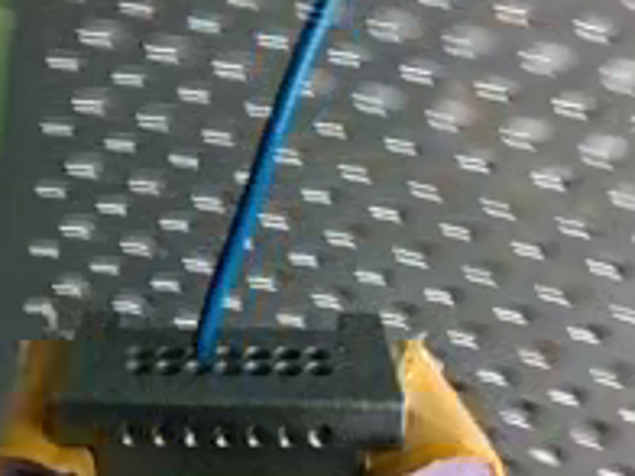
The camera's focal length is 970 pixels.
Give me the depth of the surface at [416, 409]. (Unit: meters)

0.126 m.

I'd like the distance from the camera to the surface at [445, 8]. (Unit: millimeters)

262 mm.

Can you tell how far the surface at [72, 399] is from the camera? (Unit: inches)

4.5 in.

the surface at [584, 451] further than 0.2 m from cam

Yes.

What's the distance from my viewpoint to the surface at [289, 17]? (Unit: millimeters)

268 mm.

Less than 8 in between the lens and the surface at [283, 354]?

Yes.

